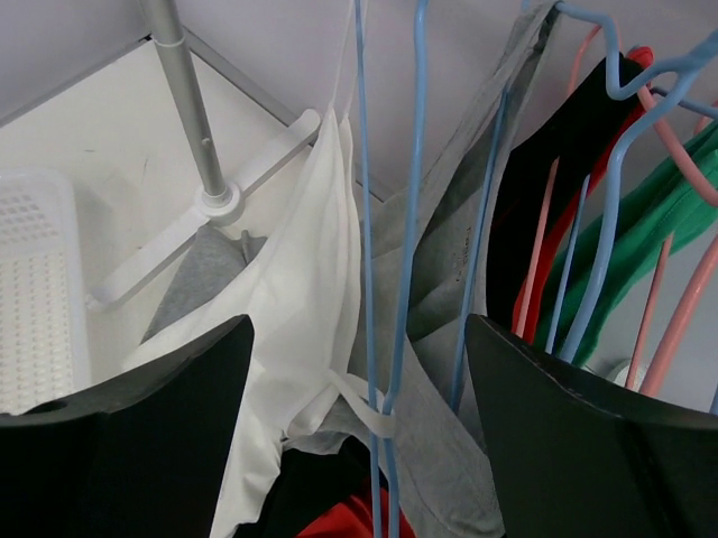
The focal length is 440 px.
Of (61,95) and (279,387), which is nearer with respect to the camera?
(279,387)

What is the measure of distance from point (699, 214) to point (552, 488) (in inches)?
9.97

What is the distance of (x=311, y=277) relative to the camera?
40.7cm

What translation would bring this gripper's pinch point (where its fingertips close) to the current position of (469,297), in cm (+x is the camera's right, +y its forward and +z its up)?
(6.0, 8.5, 0.5)

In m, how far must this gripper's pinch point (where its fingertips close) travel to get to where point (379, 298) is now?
0.178

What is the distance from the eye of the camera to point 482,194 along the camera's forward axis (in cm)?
25.3

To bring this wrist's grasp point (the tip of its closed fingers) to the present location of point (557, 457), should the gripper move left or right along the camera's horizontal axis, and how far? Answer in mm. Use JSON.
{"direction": "right", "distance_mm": 38}

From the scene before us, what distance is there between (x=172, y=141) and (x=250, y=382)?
1.179ft

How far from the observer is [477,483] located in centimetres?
16.0

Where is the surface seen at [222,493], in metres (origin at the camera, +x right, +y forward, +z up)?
(-0.121, 0.381, -0.192)

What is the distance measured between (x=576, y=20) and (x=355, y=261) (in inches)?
9.29

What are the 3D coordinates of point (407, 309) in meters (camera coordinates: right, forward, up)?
(0.032, 0.294, -0.024)

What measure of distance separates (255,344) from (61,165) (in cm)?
36.7

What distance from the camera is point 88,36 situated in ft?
2.066

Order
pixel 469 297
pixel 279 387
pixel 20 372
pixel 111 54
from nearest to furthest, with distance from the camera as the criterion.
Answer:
pixel 469 297, pixel 279 387, pixel 20 372, pixel 111 54

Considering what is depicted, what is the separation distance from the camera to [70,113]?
0.581 m

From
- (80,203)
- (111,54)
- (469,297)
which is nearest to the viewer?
(469,297)

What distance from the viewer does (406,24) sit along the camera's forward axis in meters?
0.408

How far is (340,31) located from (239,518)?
48.6cm

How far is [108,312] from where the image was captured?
48.3 centimetres

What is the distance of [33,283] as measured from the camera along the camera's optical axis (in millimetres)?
484

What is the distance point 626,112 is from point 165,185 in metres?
0.513

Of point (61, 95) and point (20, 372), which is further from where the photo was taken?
point (61, 95)

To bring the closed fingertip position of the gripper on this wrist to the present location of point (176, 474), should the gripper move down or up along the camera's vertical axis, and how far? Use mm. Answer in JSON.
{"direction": "down", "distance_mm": 24}

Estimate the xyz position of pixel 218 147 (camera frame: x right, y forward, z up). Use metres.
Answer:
(-0.193, 0.592, 0.173)

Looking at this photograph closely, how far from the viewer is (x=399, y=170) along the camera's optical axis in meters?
0.568

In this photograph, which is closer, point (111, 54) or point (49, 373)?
point (49, 373)
